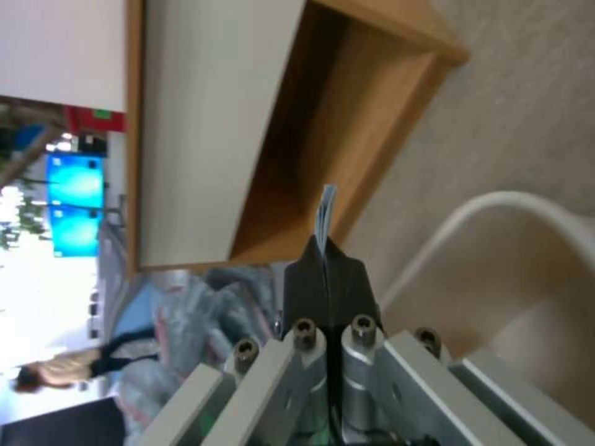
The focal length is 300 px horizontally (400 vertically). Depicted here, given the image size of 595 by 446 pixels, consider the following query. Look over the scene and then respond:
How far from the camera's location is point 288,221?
0.676 metres

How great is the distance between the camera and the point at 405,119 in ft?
1.672

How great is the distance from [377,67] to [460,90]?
0.446 ft

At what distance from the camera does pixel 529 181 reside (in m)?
0.377

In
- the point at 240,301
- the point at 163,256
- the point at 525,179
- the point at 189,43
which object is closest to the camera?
the point at 189,43

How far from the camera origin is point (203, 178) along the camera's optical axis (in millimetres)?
422

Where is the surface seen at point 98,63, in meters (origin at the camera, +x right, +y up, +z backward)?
(-0.412, 0.248, -0.615)

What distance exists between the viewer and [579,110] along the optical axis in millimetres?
336

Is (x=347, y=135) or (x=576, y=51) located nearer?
(x=576, y=51)

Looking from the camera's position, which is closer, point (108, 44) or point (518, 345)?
point (518, 345)

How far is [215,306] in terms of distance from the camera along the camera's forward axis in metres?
0.974

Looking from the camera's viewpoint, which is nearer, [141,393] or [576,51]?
[576,51]

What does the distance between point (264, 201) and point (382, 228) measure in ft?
0.838

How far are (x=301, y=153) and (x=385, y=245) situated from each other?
265 mm

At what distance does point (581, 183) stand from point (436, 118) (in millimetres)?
210

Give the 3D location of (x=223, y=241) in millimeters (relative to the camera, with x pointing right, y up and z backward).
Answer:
(-132, -23, -531)

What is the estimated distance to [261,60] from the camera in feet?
1.127

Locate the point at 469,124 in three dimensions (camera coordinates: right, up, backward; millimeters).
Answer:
(253, 111, -449)

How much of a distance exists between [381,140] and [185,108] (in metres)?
0.319

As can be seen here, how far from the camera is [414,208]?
0.533m

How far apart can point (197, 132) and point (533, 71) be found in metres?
0.424

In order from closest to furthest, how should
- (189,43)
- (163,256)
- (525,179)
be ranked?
(189,43)
(525,179)
(163,256)

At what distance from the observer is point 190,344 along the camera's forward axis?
987 mm
